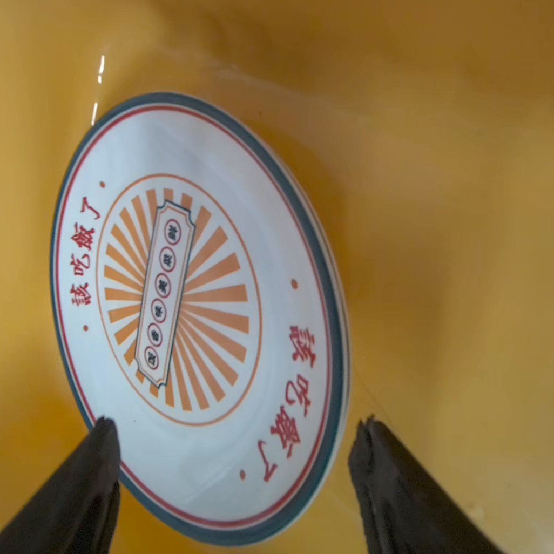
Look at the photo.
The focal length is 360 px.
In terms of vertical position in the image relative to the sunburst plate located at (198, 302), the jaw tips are further down.
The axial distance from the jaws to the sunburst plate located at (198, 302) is 6.1 centimetres.
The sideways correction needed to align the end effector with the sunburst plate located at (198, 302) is 1.6 centimetres to the left.
